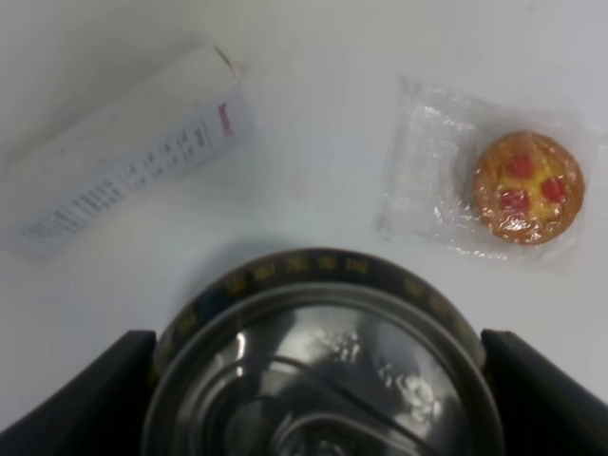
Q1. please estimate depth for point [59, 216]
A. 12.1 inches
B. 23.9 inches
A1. A

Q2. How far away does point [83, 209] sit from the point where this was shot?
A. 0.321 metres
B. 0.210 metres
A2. A

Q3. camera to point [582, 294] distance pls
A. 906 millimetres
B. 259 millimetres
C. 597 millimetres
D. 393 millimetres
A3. D

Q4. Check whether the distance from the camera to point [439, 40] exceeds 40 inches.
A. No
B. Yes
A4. A

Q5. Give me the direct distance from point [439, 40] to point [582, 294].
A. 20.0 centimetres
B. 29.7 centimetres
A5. A

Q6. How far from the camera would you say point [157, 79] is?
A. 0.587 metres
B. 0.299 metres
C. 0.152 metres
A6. B

